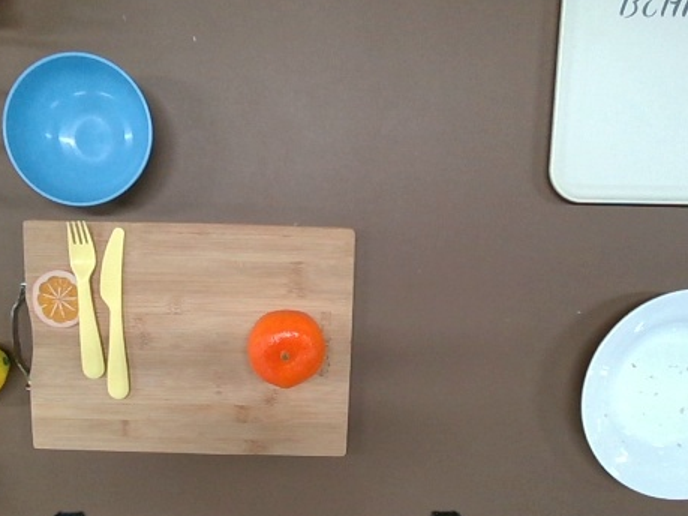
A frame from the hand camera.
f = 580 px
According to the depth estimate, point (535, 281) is 24.2 inches from the camera.
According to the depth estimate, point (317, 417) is 23.3 inches from the camera.
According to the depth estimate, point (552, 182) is 23.8 inches from the camera.
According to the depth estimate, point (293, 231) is 22.7 inches from the camera.
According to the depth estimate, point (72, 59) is 20.2 inches from the camera.
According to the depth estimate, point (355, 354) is 23.7 inches from the camera.
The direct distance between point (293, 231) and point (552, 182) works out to 10.4 inches.
